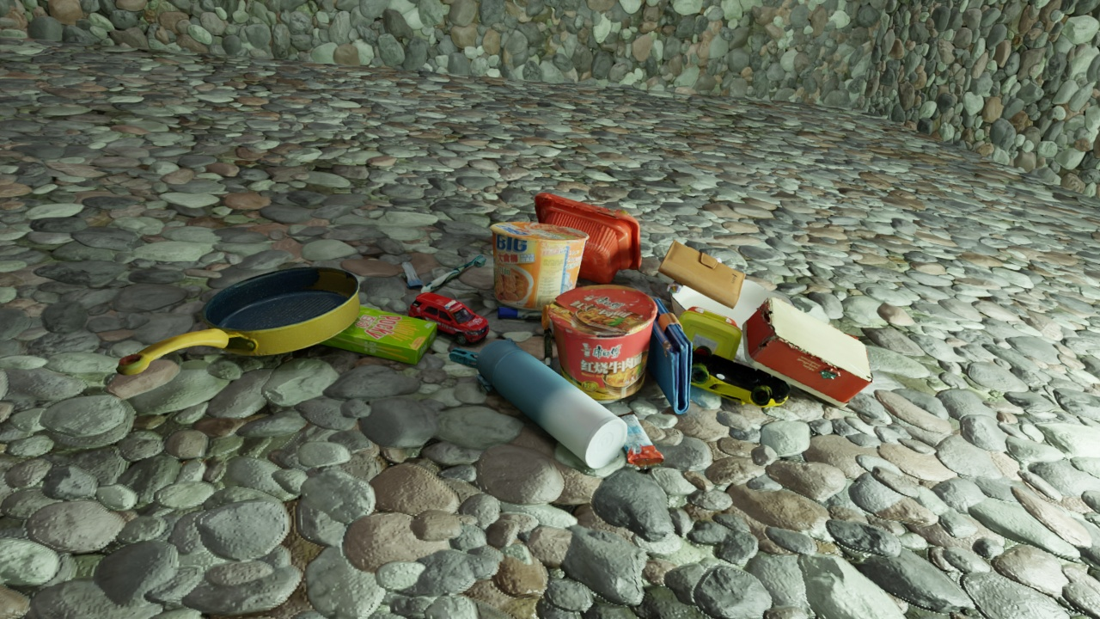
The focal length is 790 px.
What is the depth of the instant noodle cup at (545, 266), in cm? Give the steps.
Edge pixels: (492, 239), (587, 239)
Actual size ≈ 14.7 cm
Apparent size = 587 - 492 = 95 px
Distance = focal length * actual size / apparent size = 790 * 14.7 / 95 = 122.2 cm
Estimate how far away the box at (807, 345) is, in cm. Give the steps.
Edge pixels: (746, 320), (869, 384)
Actual size ≈ 18.8 cm
Apparent size = sqrt((869 - 746)^2 + (384 - 320)^2) = 139 px
Distance = focal length * actual size / apparent size = 790 * 18.8 / 139 = 106.8 cm
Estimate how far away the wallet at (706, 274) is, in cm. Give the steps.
Edge pixels: (665, 255), (740, 291)
Actual size ≈ 13.2 cm
Apparent size = sqrt((740 - 665)^2 + (291 - 255)^2) = 83 px
Distance = focal length * actual size / apparent size = 790 * 13.2 / 83 = 125.6 cm
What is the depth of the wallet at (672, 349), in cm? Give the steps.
Edge pixels: (654, 298), (681, 414)
Actual size ≈ 15.6 cm
Apparent size = sqrt((681 - 654)^2 + (414 - 298)^2) = 119 px
Distance = focal length * actual size / apparent size = 790 * 15.6 / 119 = 103.6 cm
